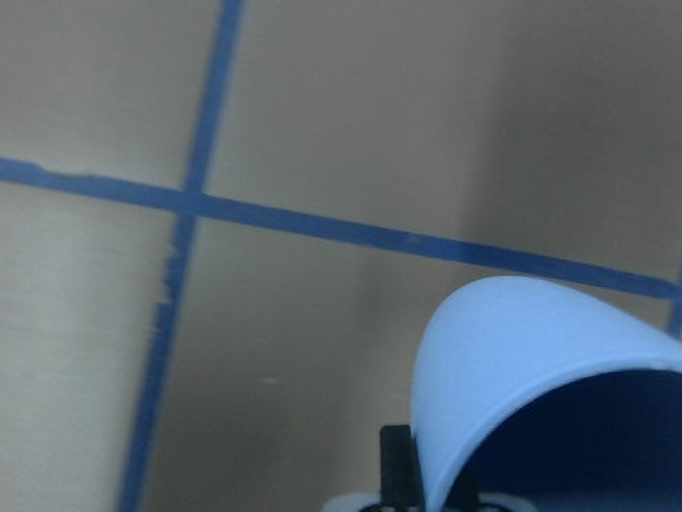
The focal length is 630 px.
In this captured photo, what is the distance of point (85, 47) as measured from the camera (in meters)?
0.273

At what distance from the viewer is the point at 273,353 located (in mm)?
297

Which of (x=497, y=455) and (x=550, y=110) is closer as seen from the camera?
(x=497, y=455)

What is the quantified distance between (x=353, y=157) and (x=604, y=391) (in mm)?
147

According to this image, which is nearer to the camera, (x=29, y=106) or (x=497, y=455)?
(x=497, y=455)

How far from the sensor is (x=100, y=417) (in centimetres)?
29.5

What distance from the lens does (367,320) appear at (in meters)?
0.299

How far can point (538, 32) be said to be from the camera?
28.7 cm

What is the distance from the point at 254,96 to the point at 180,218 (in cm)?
6.3

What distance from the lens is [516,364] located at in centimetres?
14.2

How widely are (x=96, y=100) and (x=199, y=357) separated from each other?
12.2 centimetres

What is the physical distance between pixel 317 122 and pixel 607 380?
6.37 inches

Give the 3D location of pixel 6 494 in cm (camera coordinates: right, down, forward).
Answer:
(-15.1, 10.8, 29.7)

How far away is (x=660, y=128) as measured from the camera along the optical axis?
0.298 m

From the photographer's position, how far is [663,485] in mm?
164

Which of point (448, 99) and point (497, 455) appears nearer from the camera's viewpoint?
point (497, 455)

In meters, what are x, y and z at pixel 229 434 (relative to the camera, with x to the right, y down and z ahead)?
(-0.052, 0.083, 0.301)

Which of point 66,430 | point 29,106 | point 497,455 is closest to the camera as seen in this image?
point 497,455

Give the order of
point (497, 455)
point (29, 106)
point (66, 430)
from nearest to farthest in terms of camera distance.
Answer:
point (497, 455) → point (29, 106) → point (66, 430)

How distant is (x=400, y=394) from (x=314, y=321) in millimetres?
54

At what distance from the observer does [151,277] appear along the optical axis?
288 mm

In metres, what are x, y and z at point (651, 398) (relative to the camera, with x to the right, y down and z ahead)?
(0.090, 0.041, 0.181)

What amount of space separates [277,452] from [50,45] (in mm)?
207
